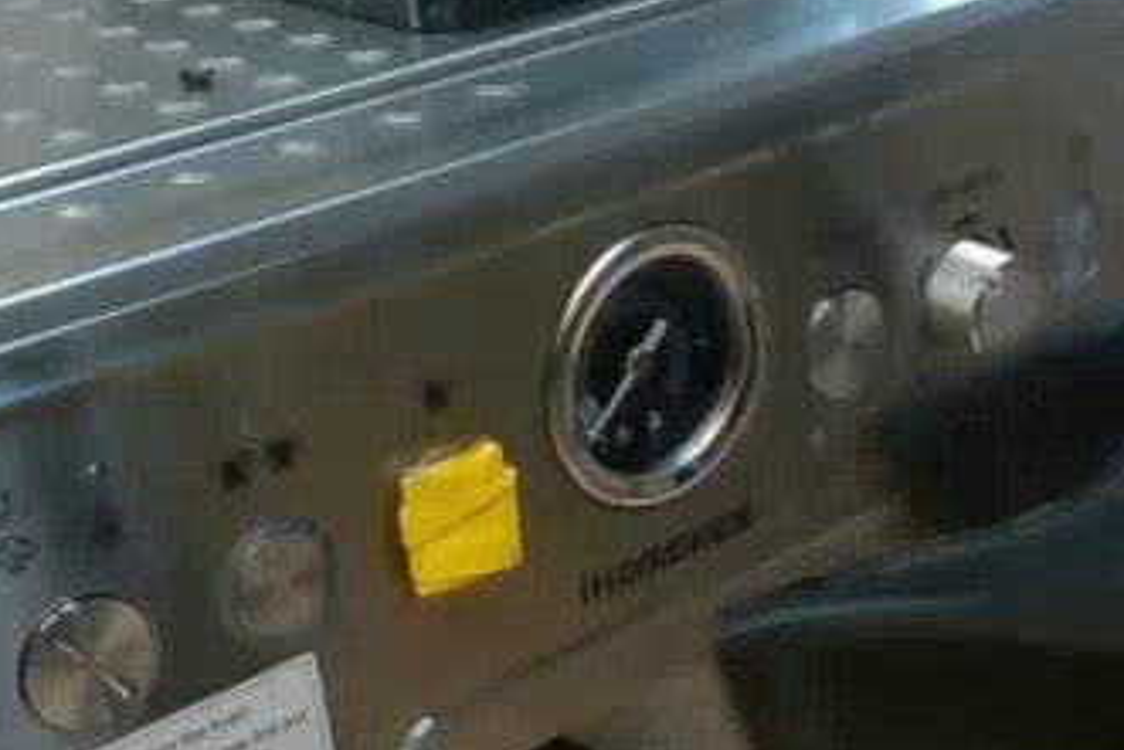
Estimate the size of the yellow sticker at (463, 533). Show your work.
Actual size ≈ 2.2 cm
Edge pixels: (447, 448), (474, 585)
Apparent size = sqrt((474 - 447)^2 + (585 - 448)^2) = 140 px
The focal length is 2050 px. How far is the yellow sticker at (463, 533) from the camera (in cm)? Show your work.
Depth = focal length * actual size / apparent size = 2050 * 2.2 / 140 = 32.2 cm
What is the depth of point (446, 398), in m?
0.305
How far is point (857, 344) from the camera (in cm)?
36.3
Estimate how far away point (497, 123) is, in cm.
30.5
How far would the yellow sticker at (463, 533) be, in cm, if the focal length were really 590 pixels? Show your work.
Depth = focal length * actual size / apparent size = 590 * 2.2 / 140 = 9.3 cm
